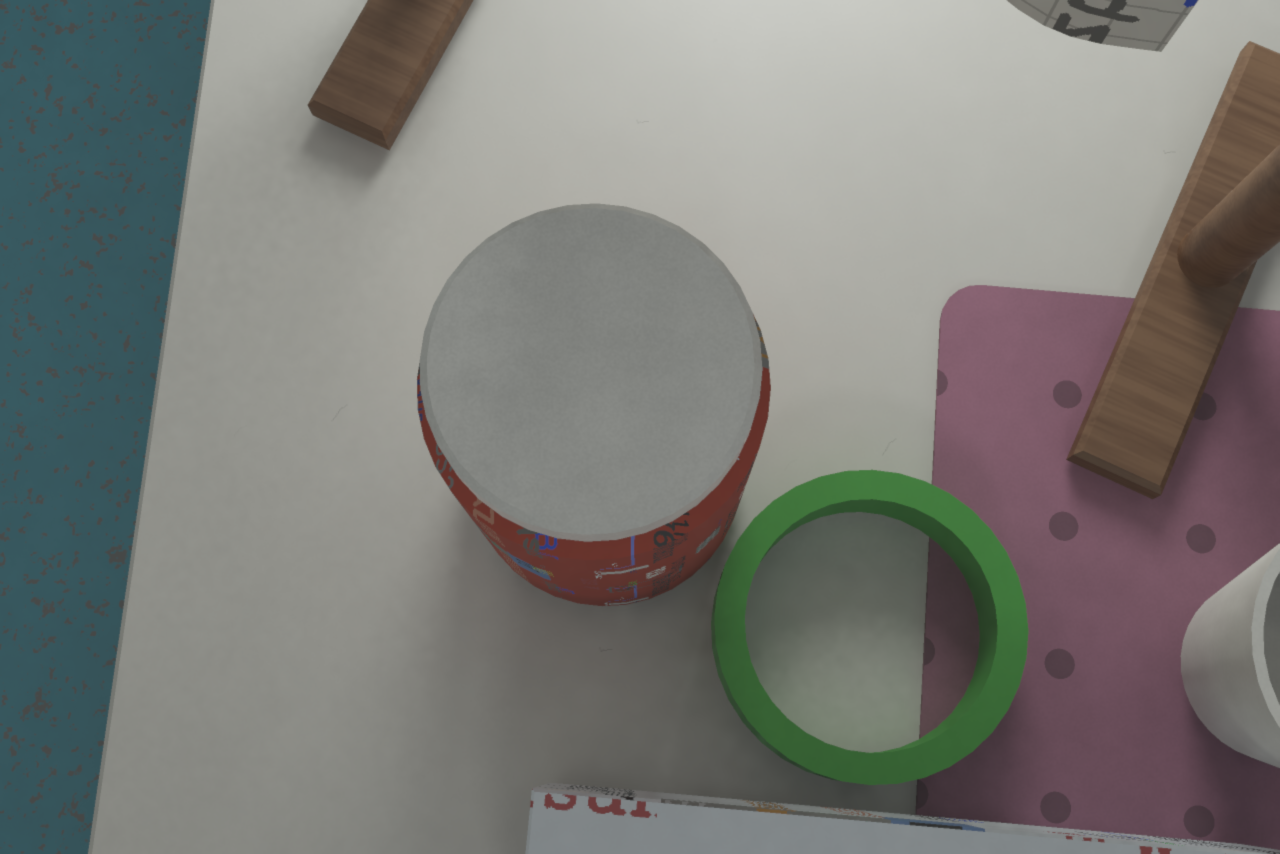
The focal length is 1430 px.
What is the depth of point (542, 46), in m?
0.503
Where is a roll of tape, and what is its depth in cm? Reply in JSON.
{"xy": [982, 582], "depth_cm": 44.0}
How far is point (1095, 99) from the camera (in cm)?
49.7
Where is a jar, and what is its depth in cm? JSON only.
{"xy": [595, 399], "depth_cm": 33.4}
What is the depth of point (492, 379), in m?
0.335
